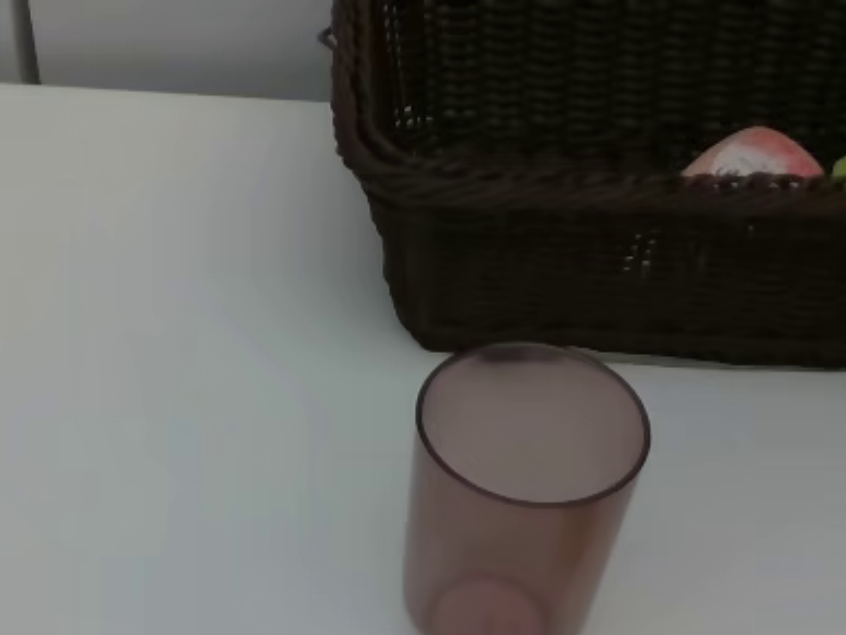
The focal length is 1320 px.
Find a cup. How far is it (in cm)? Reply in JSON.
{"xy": [533, 444], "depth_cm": 43.7}
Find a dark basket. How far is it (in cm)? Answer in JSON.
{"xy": [518, 135], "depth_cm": 64.6}
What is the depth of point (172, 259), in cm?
59.6
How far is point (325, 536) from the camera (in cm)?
49.6
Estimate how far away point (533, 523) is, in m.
0.383
